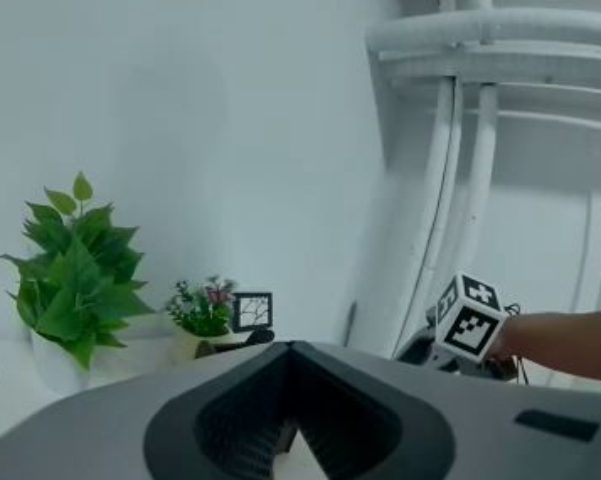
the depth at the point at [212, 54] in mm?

477 millimeters

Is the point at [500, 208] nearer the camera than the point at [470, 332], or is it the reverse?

The point at [470, 332]

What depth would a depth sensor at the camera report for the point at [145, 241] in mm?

479 millimeters

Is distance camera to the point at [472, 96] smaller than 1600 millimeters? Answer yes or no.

Yes

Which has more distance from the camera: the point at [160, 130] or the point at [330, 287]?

The point at [330, 287]

